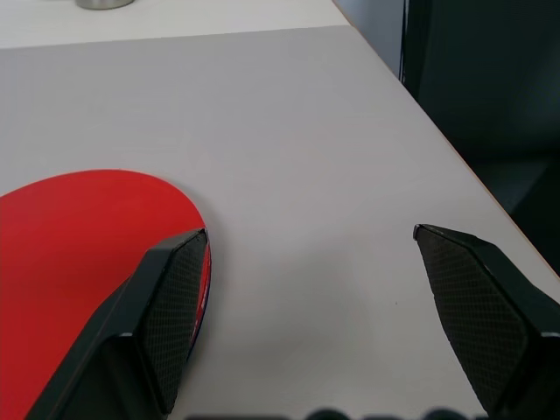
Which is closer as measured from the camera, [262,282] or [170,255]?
[170,255]

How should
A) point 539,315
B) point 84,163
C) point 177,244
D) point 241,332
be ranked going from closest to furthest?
point 539,315 < point 177,244 < point 241,332 < point 84,163

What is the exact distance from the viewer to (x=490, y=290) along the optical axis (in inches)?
2.70

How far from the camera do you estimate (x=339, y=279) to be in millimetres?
179

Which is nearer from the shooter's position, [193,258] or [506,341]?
[506,341]

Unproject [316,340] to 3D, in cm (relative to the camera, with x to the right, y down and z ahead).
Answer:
(1.8, 5.9, 15.7)

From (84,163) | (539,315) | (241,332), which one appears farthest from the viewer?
(84,163)

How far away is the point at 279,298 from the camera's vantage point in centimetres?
17.2

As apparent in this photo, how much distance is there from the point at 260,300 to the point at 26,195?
6.41 inches

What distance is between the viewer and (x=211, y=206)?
0.218 m

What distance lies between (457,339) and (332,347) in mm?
80

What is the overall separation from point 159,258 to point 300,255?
12.2cm

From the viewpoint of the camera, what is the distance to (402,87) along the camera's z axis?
12.47 inches

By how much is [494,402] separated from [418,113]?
260 mm

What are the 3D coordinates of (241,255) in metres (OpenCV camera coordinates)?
(-0.019, 0.025, 0.192)

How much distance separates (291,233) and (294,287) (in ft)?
0.119

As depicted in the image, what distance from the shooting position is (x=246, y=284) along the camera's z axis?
179 mm

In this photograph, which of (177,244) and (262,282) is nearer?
(177,244)

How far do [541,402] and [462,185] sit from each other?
19.0 cm

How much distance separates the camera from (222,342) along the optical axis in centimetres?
15.7

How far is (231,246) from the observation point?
19.7 cm

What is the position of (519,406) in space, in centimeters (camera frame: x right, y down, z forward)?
(4.5, 3.6, 6.3)

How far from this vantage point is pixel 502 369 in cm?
6.5
